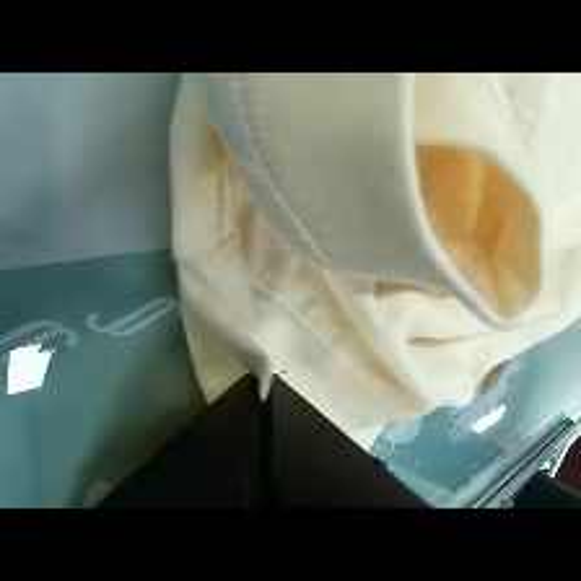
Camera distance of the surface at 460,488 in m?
0.535 meters.
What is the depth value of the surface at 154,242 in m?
0.171 meters.
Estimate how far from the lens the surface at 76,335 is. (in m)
0.166 meters.
